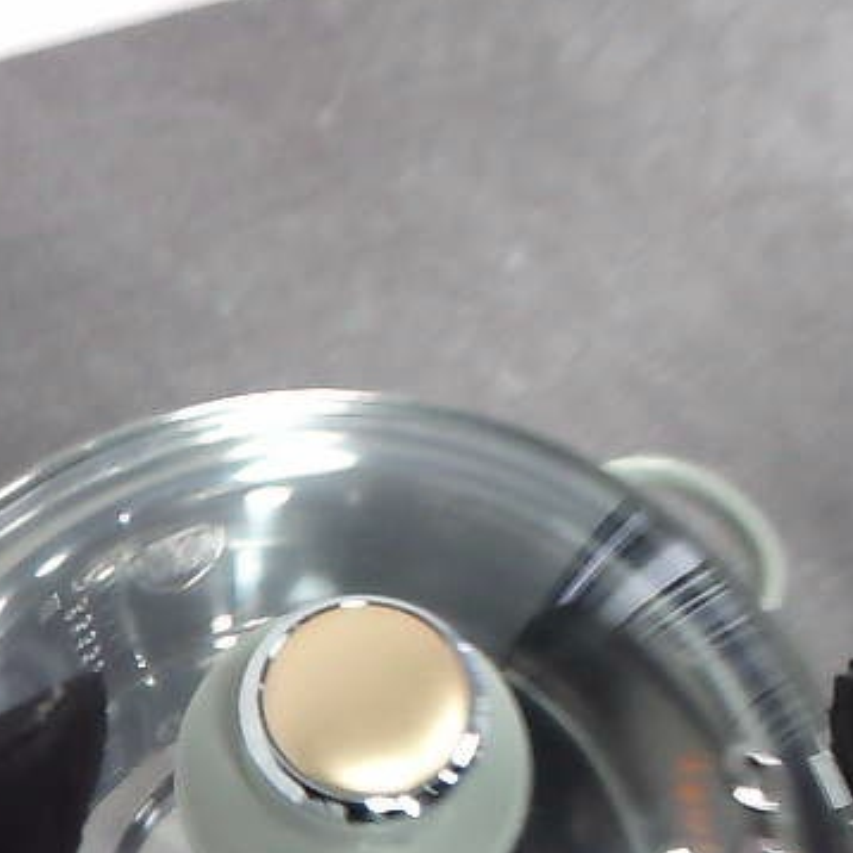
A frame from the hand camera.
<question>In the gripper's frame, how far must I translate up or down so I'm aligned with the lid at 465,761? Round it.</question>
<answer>5 centimetres down</answer>
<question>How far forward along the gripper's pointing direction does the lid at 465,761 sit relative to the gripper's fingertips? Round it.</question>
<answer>About 6 centimetres</answer>
